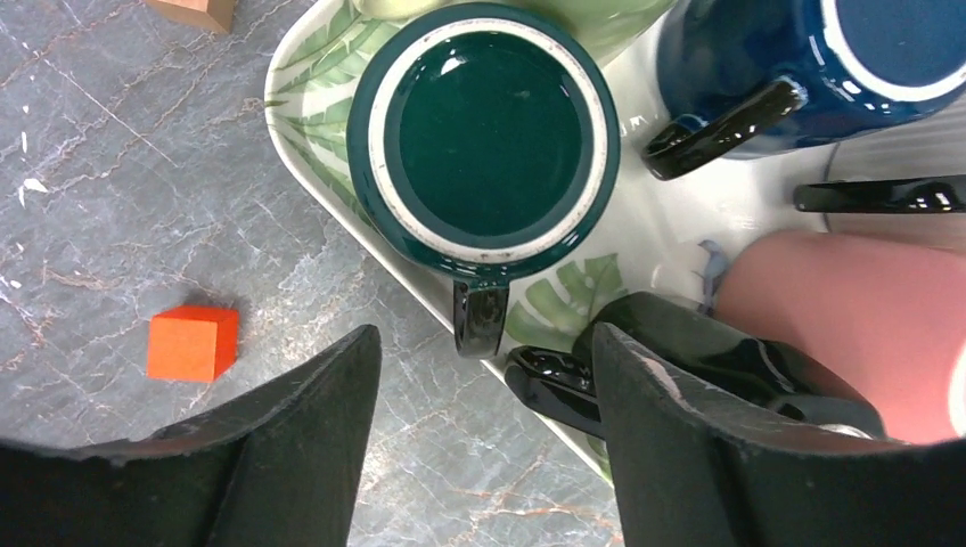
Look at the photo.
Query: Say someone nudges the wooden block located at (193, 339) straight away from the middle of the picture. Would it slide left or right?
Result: Left.
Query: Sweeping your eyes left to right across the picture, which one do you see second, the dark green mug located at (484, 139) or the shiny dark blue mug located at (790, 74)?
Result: The shiny dark blue mug.
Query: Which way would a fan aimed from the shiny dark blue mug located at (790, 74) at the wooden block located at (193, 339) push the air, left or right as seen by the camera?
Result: Left.
